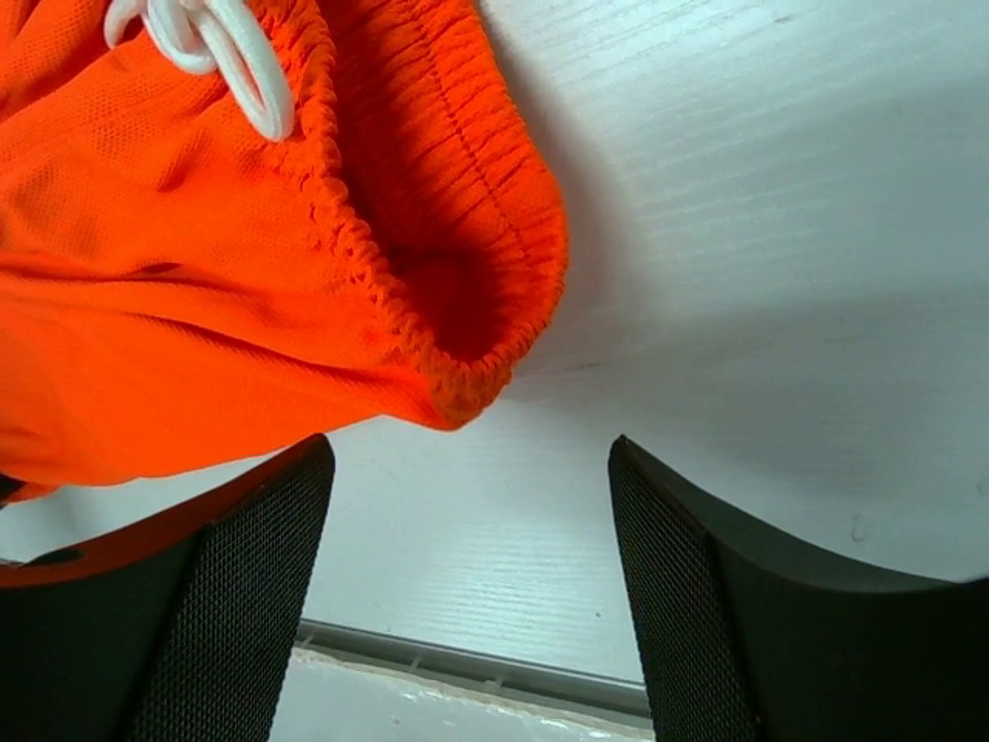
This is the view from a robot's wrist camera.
Q: For alignment with the knotted white drawstring, what lateral step should the arm take?
A: 0.063 m left
Q: Is the knotted white drawstring still farther away than 0.043 m along the line the tool tip is pointing? Return a boolean.
A: true
